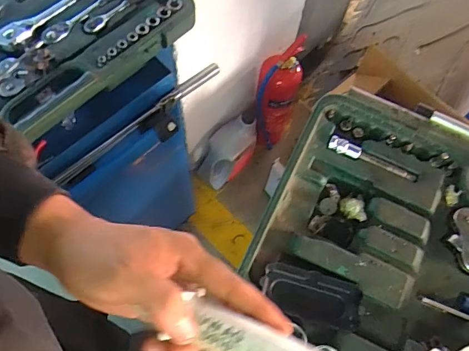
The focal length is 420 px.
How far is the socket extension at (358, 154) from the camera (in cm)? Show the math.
Endpoints: (328, 140), (412, 181)
Physical size ≈ 11.7 cm
Apparent size = sqrt((412 - 328)^2 + (181 - 140)^2) = 93 px
Distance = focal length * physical size / apparent size = 420 * 11.7 / 93 = 52.8 cm
